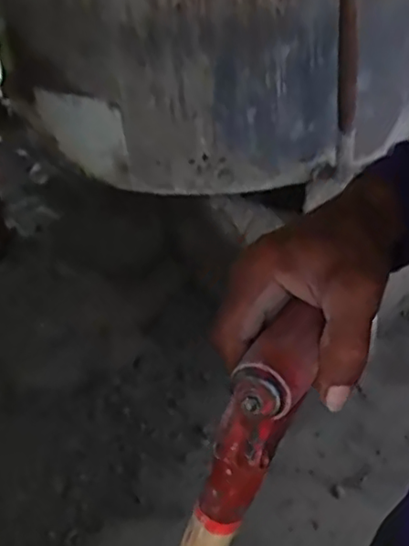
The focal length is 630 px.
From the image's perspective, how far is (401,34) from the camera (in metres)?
1.669

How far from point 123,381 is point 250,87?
858 millimetres

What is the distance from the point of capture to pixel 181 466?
1.641m

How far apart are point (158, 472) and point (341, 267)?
1.424 metres

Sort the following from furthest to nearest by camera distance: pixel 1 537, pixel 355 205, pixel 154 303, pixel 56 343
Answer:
1. pixel 154 303
2. pixel 56 343
3. pixel 1 537
4. pixel 355 205

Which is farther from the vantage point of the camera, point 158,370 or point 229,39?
point 158,370

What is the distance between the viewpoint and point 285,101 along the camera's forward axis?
1.633 metres

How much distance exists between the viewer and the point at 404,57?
1.722 meters

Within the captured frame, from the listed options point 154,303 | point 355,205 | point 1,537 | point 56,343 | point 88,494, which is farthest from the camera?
point 154,303

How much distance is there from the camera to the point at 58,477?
1.558 meters

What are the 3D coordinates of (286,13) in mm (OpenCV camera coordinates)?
(191, -589, 1556)

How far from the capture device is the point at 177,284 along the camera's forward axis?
6.638 ft

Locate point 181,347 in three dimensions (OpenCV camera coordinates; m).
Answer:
(-0.072, 0.231, 1.937)

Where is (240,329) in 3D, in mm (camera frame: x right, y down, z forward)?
(19, 30, 324)

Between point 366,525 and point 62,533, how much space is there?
736 mm

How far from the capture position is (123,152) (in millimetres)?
1764

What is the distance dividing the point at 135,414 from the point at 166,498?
26.9 centimetres

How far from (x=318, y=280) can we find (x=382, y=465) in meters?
1.343

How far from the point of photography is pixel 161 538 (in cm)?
145.8

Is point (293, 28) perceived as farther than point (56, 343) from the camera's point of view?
No

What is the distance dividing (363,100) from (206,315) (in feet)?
2.540

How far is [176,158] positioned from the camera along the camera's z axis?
1.709 m

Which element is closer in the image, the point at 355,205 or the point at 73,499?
the point at 355,205
